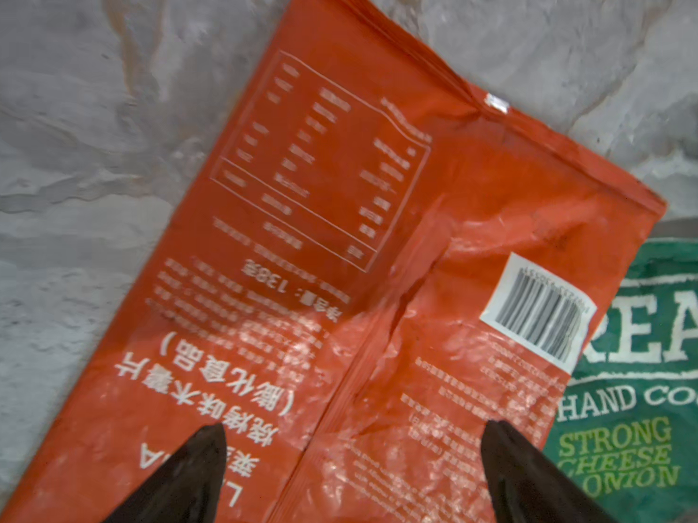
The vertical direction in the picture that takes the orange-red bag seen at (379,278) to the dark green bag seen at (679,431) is down.
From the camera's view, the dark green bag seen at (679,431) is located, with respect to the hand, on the right.
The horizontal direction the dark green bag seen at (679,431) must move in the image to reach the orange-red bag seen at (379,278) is left.
